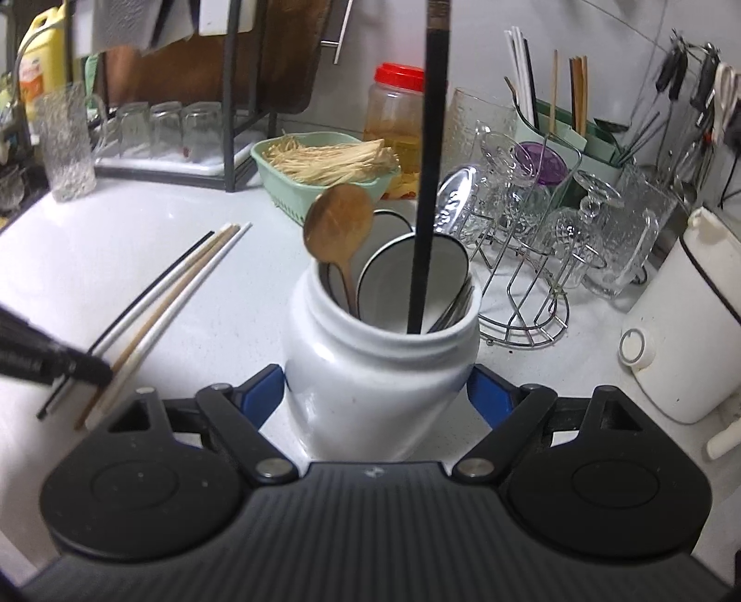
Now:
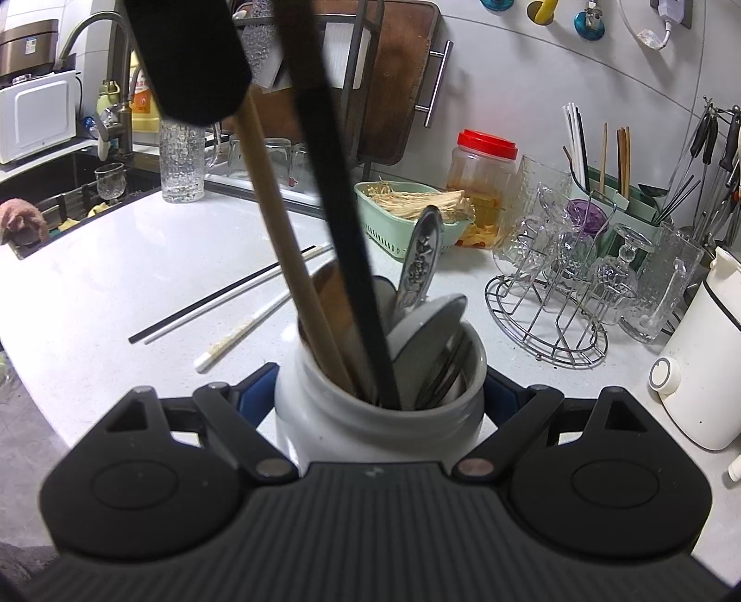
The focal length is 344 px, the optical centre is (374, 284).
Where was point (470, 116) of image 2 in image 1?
[389, 47]
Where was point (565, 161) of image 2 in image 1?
[508, 94]
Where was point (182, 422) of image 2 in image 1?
on the gripper
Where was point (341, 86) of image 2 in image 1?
[224, 31]
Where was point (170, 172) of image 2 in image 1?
[54, 170]
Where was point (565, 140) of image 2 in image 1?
[507, 69]
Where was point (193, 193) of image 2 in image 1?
[82, 187]
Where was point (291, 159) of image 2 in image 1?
[183, 124]
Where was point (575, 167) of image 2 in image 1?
[521, 101]
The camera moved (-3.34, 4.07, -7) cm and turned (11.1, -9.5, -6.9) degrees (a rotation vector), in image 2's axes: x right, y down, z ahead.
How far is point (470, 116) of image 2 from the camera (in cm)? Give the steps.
Same point in image 1: (389, 47)
Lens distortion: too large to triangulate
Estimated depth ≈ 50.5 cm
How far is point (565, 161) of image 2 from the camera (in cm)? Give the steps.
Same point in image 1: (508, 94)
Lens distortion: too large to triangulate
Estimated depth ≈ 47.8 cm
